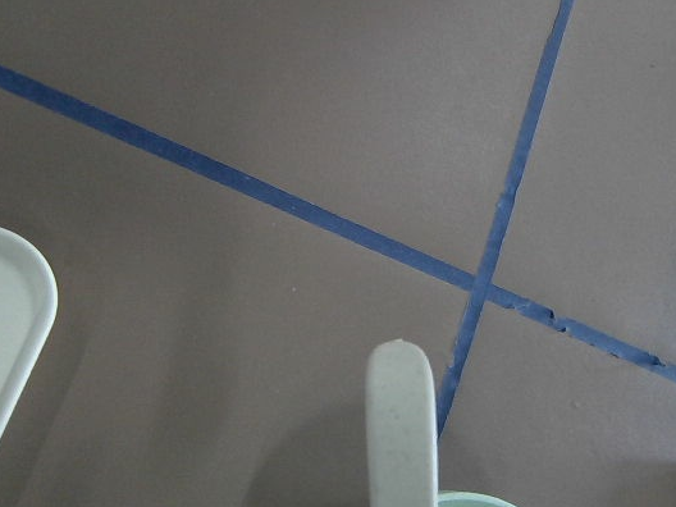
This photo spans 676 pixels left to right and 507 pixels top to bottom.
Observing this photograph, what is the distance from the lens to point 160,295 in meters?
0.286

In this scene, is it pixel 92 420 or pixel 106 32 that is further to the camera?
pixel 106 32

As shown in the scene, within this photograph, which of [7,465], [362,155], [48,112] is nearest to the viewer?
[7,465]

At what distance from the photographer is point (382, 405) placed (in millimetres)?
139

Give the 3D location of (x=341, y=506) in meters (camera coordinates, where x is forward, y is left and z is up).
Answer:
(0.298, -0.002, -0.126)

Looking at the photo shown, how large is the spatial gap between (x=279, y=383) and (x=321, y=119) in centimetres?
13.9

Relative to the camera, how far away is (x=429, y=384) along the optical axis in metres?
0.141

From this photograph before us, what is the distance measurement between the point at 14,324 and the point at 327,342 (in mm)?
142

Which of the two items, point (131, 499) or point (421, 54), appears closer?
point (131, 499)

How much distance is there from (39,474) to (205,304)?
0.101 metres

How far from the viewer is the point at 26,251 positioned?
26.2 cm

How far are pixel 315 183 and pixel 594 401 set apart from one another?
0.206 m

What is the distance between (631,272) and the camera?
36.1cm

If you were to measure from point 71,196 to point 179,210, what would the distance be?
0.049 metres

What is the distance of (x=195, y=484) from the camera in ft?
0.921

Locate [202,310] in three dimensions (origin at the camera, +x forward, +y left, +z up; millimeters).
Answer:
(290, 65, -27)

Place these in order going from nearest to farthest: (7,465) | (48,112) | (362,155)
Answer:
(7,465)
(48,112)
(362,155)

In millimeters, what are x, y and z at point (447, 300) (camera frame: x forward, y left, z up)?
(325, -60, -26)

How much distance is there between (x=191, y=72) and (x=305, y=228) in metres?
0.097

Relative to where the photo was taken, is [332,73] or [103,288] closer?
[103,288]

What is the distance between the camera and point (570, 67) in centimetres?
36.6

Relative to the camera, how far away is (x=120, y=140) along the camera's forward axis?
0.289 m

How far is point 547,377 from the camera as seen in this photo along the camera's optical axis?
0.337 meters
